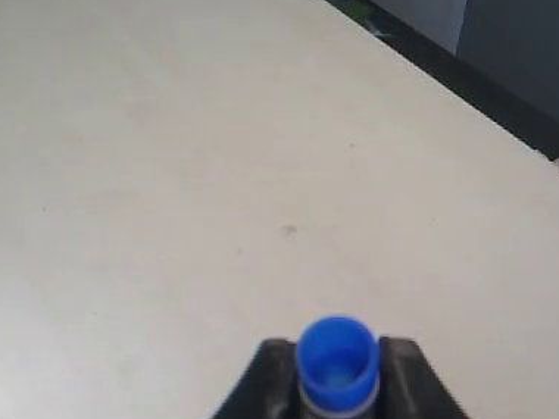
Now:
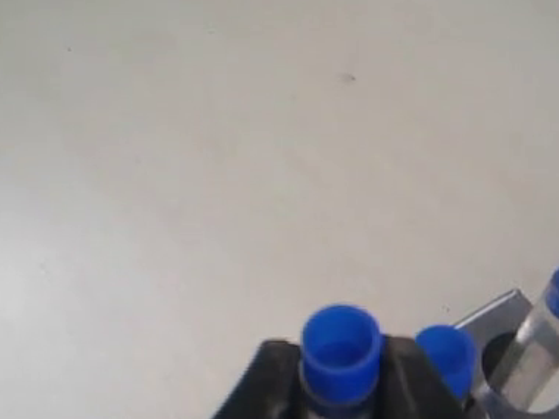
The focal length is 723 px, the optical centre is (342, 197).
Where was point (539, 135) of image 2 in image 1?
[455, 280]
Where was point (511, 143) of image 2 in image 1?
[429, 287]
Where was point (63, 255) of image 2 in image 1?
[22, 405]
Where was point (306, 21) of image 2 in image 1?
[255, 175]
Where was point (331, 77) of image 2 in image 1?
[274, 227]
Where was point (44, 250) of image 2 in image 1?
[5, 401]
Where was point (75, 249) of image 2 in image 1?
[33, 399]
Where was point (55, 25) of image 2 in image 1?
[32, 186]
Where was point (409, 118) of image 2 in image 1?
[340, 265]
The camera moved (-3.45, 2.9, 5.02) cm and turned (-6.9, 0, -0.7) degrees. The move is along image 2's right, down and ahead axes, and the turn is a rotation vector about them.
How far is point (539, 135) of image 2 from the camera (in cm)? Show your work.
Match in image 1: (455, 280)
Lens distortion: small
Corrected for the turn = (455, 280) rotated by (6.9, 0, 0.7) degrees = (454, 194)
Parallax in x = 454 - 539 = -85 px
Pixels from centre = 454 - 342 = 112 px
Depth = (focal length · move right - pixels from centre · move ahead) / parallax = (723 · (-3.45) - 112 · 5.02) / (-85) = (-2494.35 - 562.24) / (-85) = -3056.59 / (-85) = 36.0 cm
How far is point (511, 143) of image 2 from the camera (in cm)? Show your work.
Match in image 1: (429, 287)
Lens distortion: small
Corrected for the turn = (429, 287) rotated by (6.9, 0, 0.7) degrees = (428, 201)
Parallax in x = 428 - 511 = -83 px
Pixels from centre = 428 - 342 = 86 px
Depth = (focal length · move right - pixels from centre · move ahead) / parallax = (723 · (-3.45) - 86 · 5.02) / (-83) = (-2494.35 - 431.72) / (-83) = -2926.07 / (-83) = 35.3 cm
